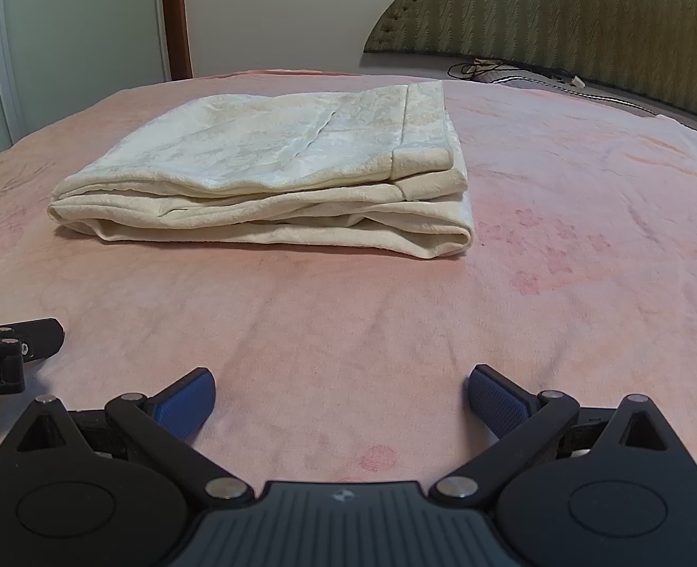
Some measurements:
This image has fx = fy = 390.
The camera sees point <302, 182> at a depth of 8in.
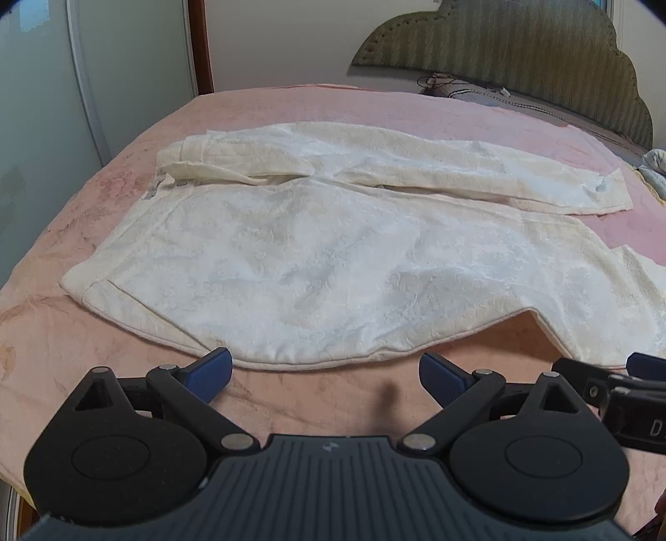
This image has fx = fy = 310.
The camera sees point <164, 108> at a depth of 42in.
